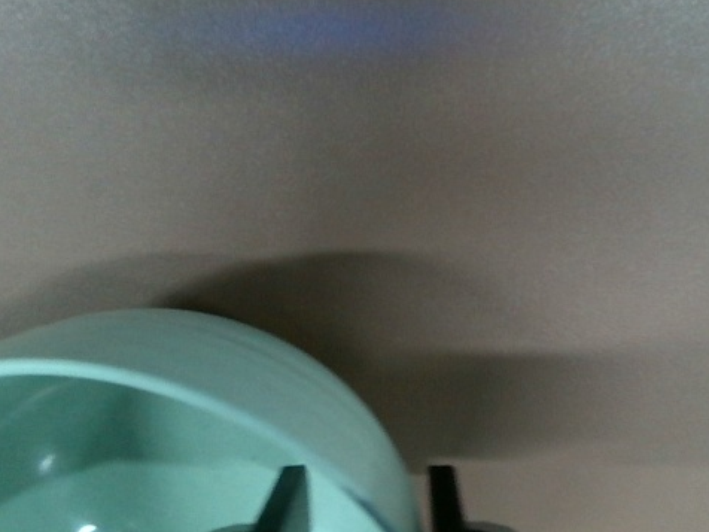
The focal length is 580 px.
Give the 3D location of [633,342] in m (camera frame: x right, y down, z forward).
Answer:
(0.073, 0.020, 0.144)

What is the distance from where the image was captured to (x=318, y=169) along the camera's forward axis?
0.141 m

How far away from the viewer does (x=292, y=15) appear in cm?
12.7

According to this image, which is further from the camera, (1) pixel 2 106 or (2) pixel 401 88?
(1) pixel 2 106

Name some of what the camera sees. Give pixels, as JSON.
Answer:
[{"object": "bowl", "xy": [151, 401]}]

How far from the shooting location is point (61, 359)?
110 mm

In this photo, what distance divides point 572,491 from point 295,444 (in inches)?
4.23

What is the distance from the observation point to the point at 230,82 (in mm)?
136

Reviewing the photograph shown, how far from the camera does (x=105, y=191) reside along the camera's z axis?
0.510ft

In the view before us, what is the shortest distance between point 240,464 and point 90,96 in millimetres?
112

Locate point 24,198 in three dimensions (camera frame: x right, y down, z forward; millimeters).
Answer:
(-87, -18, 161)

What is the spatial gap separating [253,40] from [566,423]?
13.0cm

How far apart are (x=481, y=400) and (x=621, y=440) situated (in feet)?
0.139

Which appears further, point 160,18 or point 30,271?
point 30,271

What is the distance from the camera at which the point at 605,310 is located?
142 mm

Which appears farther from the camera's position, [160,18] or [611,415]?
[611,415]

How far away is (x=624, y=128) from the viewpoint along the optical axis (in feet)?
0.400

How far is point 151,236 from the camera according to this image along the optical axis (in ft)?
0.521
